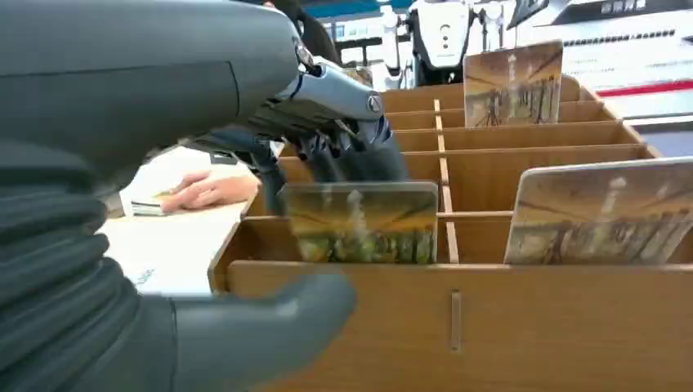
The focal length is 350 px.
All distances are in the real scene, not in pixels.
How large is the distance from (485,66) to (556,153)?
6.3cm

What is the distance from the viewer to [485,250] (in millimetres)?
149

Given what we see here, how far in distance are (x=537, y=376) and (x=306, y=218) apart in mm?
105

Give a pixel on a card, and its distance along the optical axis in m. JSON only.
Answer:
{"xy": [360, 221], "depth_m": 0.129}

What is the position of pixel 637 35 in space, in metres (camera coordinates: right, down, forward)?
(3.761, -2.140, 4.558)

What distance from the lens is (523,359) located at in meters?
0.130

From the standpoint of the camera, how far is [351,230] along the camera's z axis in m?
0.132

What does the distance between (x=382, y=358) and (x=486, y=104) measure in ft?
0.497

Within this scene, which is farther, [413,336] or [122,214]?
[122,214]

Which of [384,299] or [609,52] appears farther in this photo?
[609,52]

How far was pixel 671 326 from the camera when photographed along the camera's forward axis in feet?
0.385

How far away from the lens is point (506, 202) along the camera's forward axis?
7.36 inches

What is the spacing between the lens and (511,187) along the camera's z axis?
0.604 feet

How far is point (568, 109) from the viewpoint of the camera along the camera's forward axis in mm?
208

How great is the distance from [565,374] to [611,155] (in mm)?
107

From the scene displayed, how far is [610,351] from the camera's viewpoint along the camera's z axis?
12.3 cm

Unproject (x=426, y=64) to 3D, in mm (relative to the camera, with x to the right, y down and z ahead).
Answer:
(383, -685, 1786)

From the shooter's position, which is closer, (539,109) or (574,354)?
(574,354)
